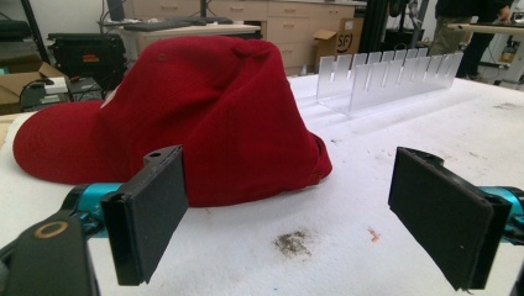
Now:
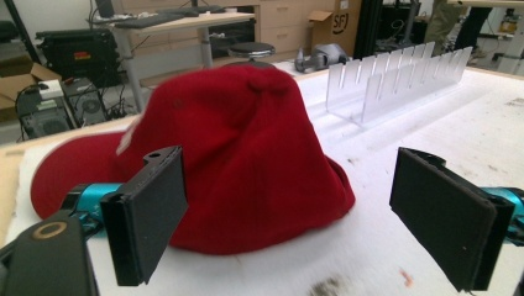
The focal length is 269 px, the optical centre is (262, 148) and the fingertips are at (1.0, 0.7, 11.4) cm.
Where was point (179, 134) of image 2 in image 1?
[161, 86]
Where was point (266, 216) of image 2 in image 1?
[238, 167]
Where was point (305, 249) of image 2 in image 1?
[277, 207]
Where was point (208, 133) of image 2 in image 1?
[189, 89]
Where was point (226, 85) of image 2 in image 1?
[212, 48]
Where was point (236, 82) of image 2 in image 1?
[222, 46]
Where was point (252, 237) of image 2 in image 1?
[224, 189]
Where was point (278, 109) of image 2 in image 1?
[259, 72]
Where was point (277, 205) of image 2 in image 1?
[249, 157]
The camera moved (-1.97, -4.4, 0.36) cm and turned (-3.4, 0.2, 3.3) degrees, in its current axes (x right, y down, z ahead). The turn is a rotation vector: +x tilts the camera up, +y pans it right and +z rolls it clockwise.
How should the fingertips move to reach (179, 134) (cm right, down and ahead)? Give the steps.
Same point in image 1: (161, 86)
Lens distortion: small
Corrected for the turn = (161, 86) rotated by (3.4, -0.2, -3.3) degrees = (154, 75)
Disparity in y = 75 - 134 = -59 px
Pixels from centre = 75 - 148 = -73 px
Depth = (focal length * move down - pixels from centre * move ahead) / disparity = (269 * (-4.4) - (-73) * 0.36) / (-59) = (-1183.6 - (-26.28)) / (-59) = -1157.32 / (-59) = 19.6 cm
Right of the camera = (x - centre x) * depth / focal length = (179 - 262) * 19.6 / 269 = -6.0 cm
Down from the camera = (y - centre y) * depth / focal length = (134 - 148) * 19.6 / 269 = -1.0 cm
From the fingertips = (right, down, depth) - fingertips = (-6.0, -1.0, 19.6) - (1.0, 0.7, 11.4) = (-7.0, -1.7, 8.2) cm
Between the fingers? no
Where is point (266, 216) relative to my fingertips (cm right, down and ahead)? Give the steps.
Same point in image 1: (238, 167)
Lens distortion: small
Corrected for the turn = (238, 167) rotated by (3.4, -0.2, -3.3) degrees = (238, 152)
Disparity in y = 152 - 216 = -64 px
Pixels from centre = 152 - 148 = 4 px
Depth = (focal length * move down - pixels from centre * move ahead) / disparity = (269 * (-4.4) - 4 * 0.36) / (-64) = (-1183.6 - 1.44) / (-64) = -1185.04 / (-64) = 18.5 cm
Right of the camera = (x - centre x) * depth / focal length = (266 - 262) * 18.5 / 269 = 0.3 cm
Down from the camera = (y - centre y) * depth / focal length = (216 - 148) * 18.5 / 269 = 4.7 cm
From the fingertips = (right, down, depth) - fingertips = (0.3, 4.7, 18.5) - (1.0, 0.7, 11.4) = (-0.7, 4.0, 7.1) cm
Between the fingers? no
